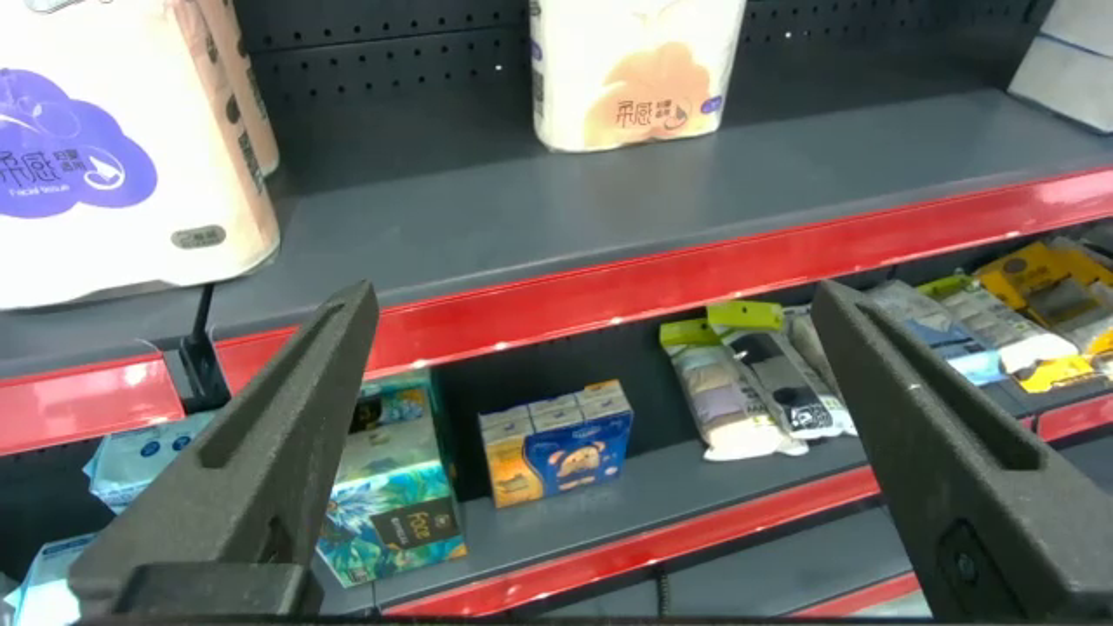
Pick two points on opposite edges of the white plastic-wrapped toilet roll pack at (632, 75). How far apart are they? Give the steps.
Real span ≈ 15.4 cm
Edge pixels: (534, 75), (729, 75)
Span in the image = 729 - 534 = 195 px
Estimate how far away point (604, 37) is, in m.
0.394
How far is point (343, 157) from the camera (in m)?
0.460
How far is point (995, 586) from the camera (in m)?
0.077
